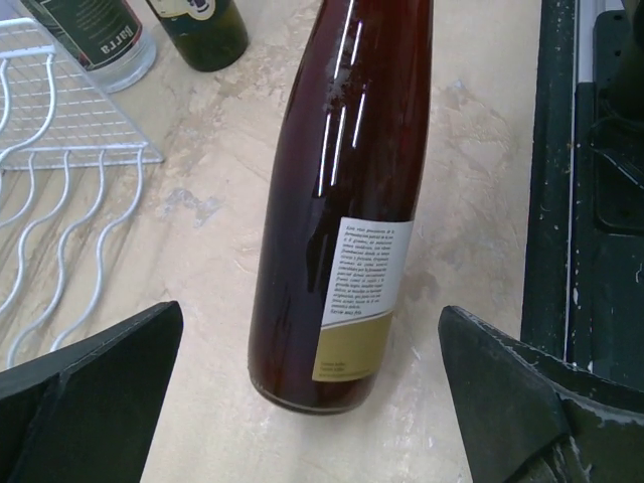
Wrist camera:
Does the direction the gripper faces take it within 3 centimetres of the wine bottle at [347, 173]?
yes
sideways offset the dark bottle at [201, 22] vs gripper
Measure in cm.
left by 11
Looking down the gripper's axis, how far ahead of the tips is the dark bottle at [201, 22], in cm? Leave out the unit.
34
